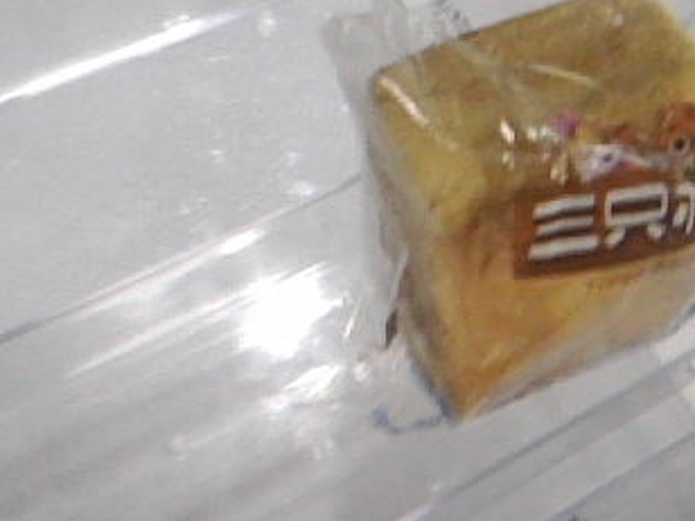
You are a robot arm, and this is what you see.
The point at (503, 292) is 162 millimetres above the work surface.
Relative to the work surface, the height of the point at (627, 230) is 177 millimetres.
